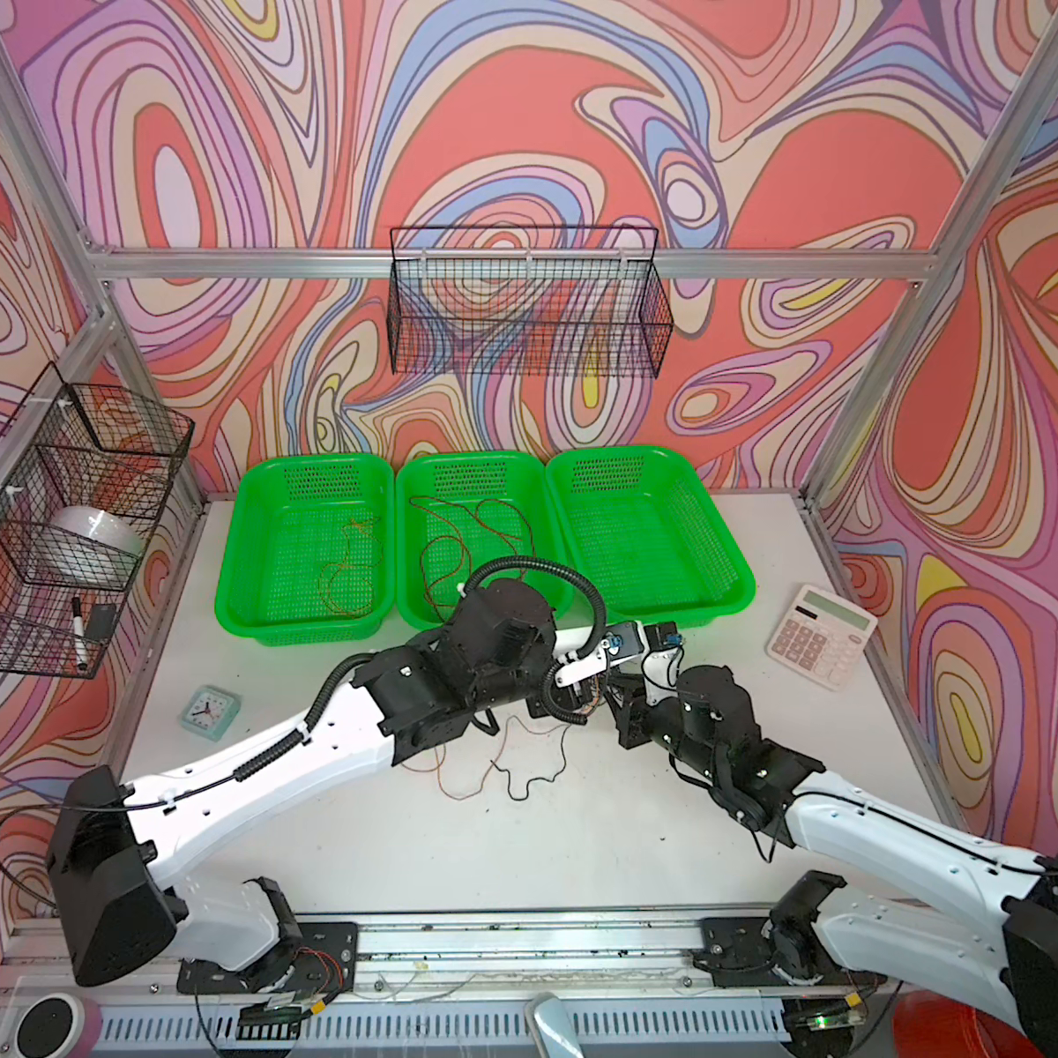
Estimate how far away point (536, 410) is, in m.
1.156
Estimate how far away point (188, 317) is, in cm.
99.7
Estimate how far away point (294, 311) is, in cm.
100.1
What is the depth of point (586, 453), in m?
1.185
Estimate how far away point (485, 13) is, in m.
0.741
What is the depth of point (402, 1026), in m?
0.705
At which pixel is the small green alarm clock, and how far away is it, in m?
(211, 711), 0.919 m
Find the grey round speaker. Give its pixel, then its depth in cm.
(52, 1024), 65.8 cm
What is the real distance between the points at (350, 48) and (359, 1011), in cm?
110.4
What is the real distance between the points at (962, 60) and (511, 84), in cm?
54.0
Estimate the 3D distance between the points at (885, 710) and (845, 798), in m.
0.488
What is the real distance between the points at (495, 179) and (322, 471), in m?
0.558
